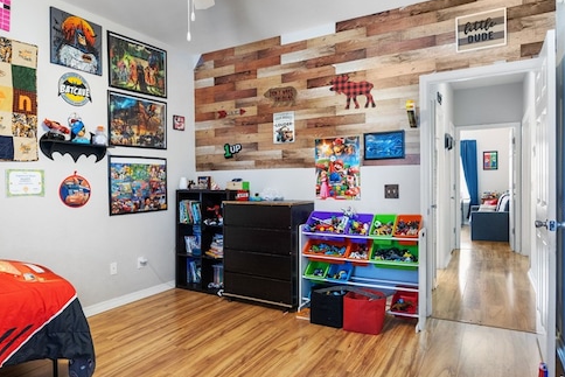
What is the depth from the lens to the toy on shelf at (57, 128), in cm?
314.7
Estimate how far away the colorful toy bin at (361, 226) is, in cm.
342.6
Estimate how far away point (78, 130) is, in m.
3.352
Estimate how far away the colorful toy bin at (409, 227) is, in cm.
322.3
